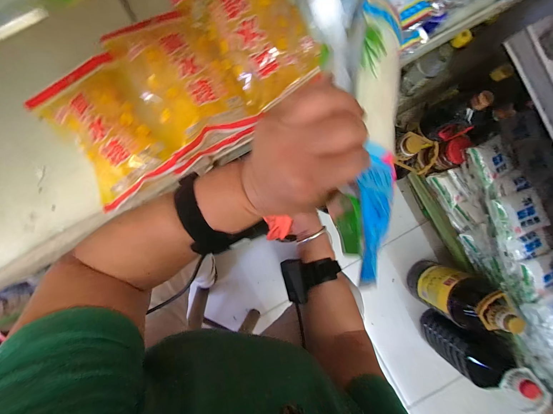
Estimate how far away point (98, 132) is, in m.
0.357
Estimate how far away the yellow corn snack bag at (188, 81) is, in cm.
35.0
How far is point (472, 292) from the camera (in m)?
0.707
